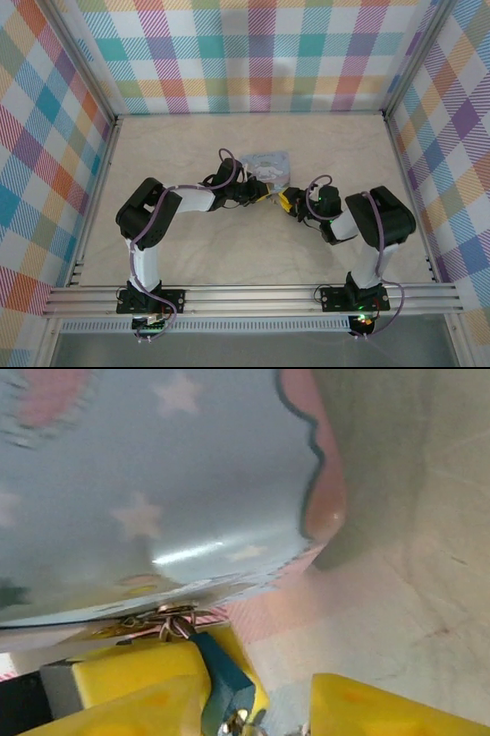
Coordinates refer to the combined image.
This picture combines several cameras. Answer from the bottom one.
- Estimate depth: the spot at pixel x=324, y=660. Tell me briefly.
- The camera is separated from the spot at pixel x=324, y=660 by 9.4 in.
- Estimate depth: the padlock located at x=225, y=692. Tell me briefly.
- The camera is separated from the padlock located at x=225, y=692 by 4.8 in.
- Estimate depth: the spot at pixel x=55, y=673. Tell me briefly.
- The camera is separated from the spot at pixel x=55, y=673 by 5.6 in.
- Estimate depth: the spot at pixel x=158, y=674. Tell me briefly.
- The camera is separated from the spot at pixel x=158, y=674 by 4.9 in.
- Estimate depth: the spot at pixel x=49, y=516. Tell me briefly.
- The camera is separated from the spot at pixel x=49, y=516 by 2.9 in.
